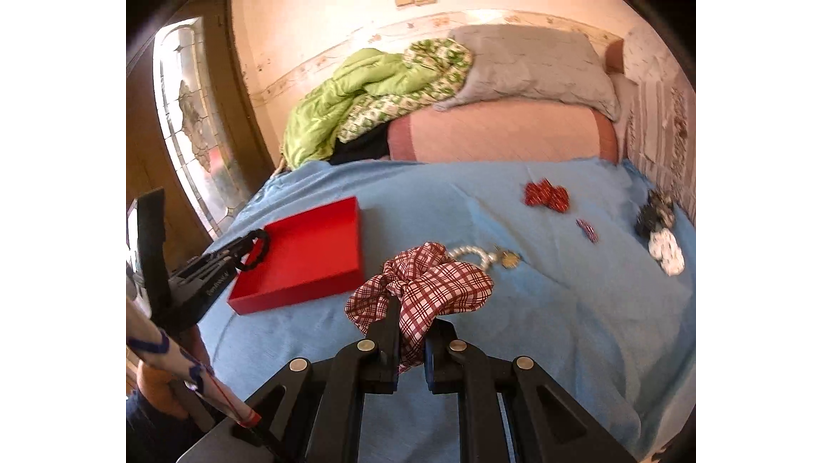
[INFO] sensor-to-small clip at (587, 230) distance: 26.6 centimeters.
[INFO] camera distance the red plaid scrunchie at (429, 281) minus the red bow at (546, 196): -21.4 centimeters.
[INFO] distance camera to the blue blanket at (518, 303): 21.9 centimeters.
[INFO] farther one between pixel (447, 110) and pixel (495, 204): Pixel (447, 110).
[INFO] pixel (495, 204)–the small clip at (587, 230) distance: 18.2 centimeters.
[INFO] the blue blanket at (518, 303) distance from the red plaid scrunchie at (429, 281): 16.7 centimeters.
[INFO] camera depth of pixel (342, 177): 64.6 centimeters.
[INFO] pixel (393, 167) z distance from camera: 65.5 centimeters.
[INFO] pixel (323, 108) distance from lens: 66.9 centimeters.
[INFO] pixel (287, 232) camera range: 45.6 centimeters.
